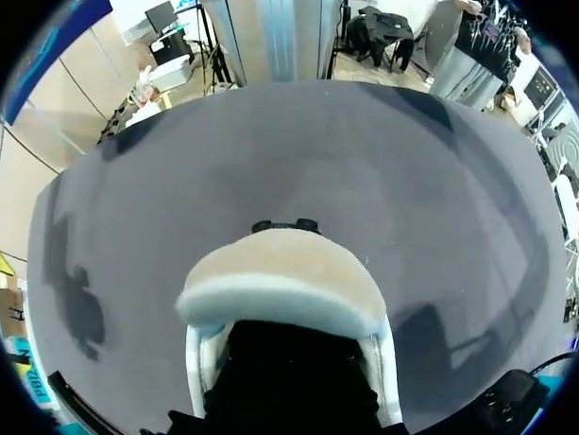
What is the depth separation between the spot at pixel (165, 258) and the spot at pixel (237, 121), the farther of the two?
~4.6 centimetres.
Quick one: depth of the spot at pixel (184, 150)?
~19.0 centimetres.
Which is the far one, the spot at pixel (418, 159) or the spot at pixel (210, 109)?
The spot at pixel (210, 109).
